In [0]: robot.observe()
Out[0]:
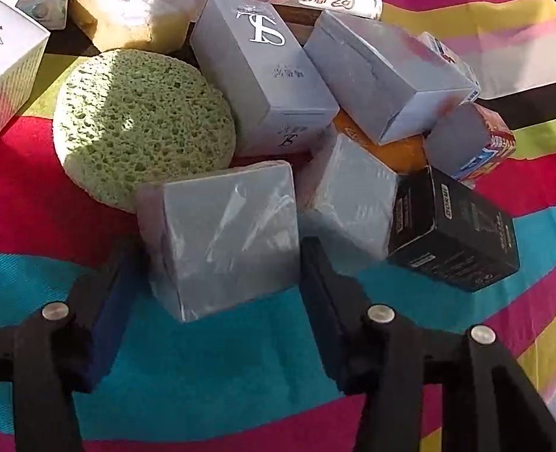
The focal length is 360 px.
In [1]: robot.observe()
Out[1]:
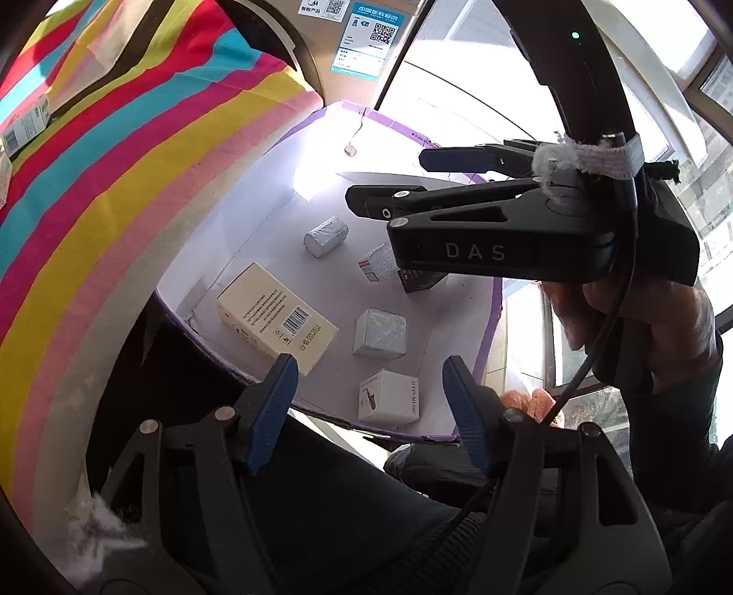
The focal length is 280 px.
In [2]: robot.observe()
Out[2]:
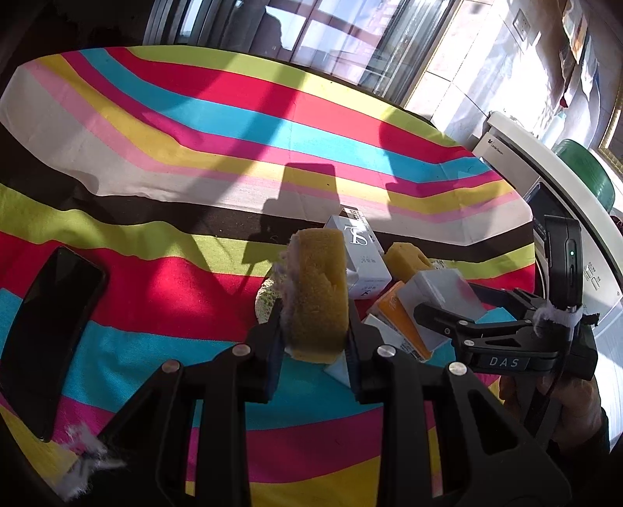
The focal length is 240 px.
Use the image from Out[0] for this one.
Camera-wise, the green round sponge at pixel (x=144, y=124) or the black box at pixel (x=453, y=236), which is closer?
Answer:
the green round sponge
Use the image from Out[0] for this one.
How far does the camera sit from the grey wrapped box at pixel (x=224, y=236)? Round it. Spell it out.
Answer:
ten centimetres
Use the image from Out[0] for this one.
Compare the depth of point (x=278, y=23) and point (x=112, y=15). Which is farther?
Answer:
point (x=278, y=23)
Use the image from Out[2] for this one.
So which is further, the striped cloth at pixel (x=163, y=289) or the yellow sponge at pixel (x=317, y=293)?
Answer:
the striped cloth
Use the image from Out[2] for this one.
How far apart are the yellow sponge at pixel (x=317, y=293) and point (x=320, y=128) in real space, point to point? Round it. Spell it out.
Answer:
thirty-nine centimetres
